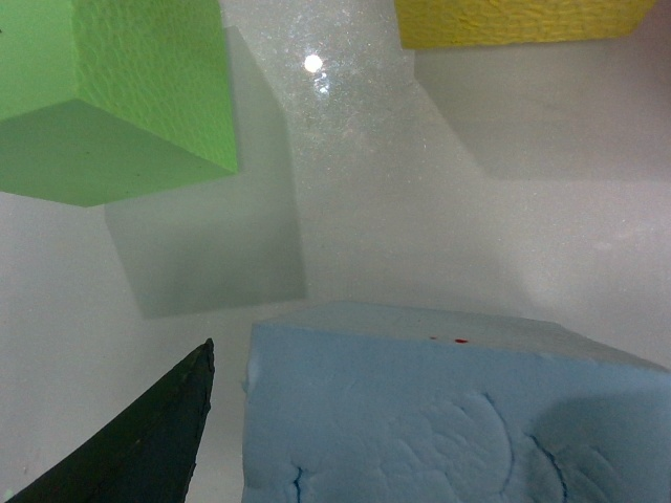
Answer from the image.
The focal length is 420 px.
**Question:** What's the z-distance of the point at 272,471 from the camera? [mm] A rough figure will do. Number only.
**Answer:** 69

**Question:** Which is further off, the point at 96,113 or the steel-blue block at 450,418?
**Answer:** point at 96,113

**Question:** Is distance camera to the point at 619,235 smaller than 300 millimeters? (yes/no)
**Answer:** yes

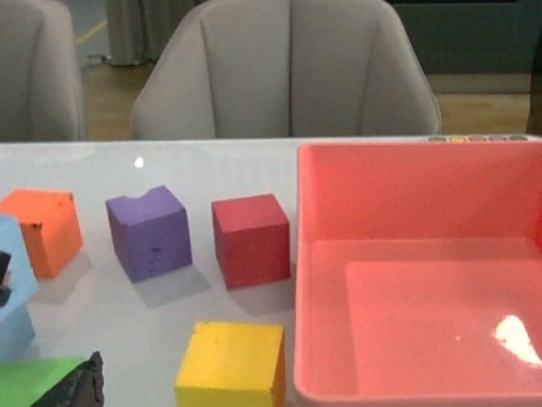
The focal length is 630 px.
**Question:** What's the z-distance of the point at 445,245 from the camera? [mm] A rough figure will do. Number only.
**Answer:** 612

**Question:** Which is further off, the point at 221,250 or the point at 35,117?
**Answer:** point at 35,117

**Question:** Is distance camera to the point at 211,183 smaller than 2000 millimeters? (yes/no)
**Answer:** yes

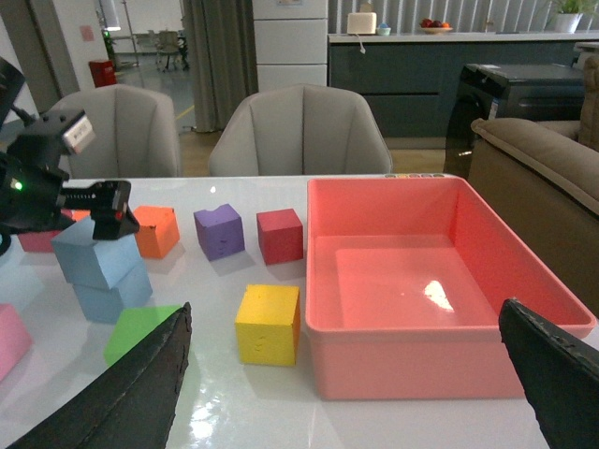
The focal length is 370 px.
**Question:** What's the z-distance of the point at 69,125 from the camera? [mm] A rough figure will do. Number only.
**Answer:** 351

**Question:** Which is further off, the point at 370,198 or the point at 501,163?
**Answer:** point at 501,163

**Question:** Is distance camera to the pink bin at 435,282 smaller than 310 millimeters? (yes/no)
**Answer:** no

